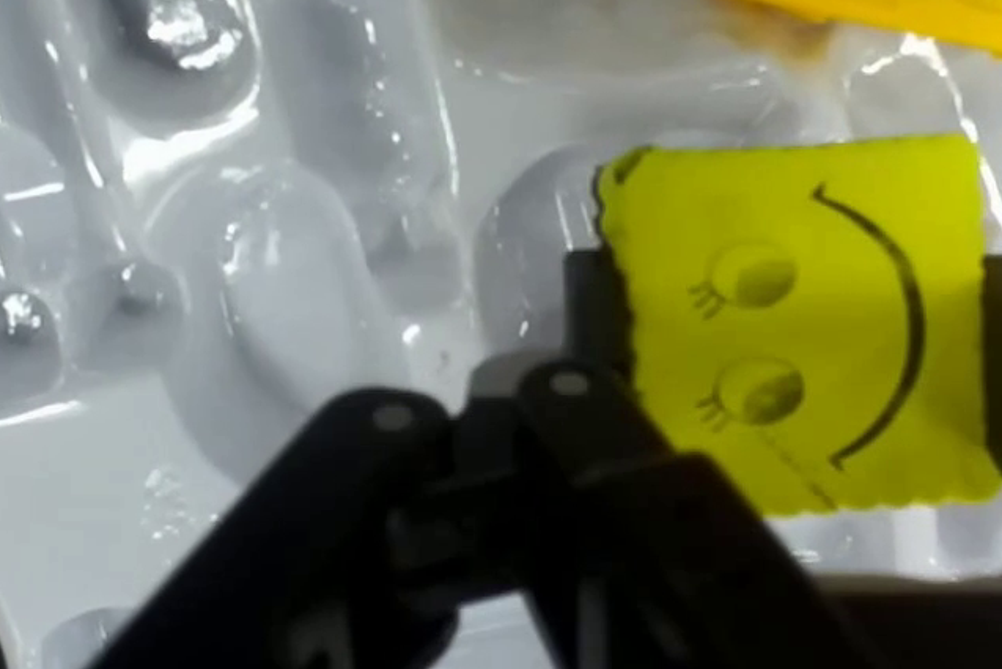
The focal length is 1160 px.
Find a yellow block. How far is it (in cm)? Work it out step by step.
Location: (799, 254)
Edge pixels: (785, 148), (812, 510)
Apparent size = sqrt((812 - 785)^2 + (510 - 148)^2) = 363 px
Real size ≈ 4.9 cm
Distance from the camera = focal length * real size / apparent size = 1160 * 4.9 / 363 = 15.7 cm
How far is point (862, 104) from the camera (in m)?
0.21
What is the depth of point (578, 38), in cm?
19.7
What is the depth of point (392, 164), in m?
0.20
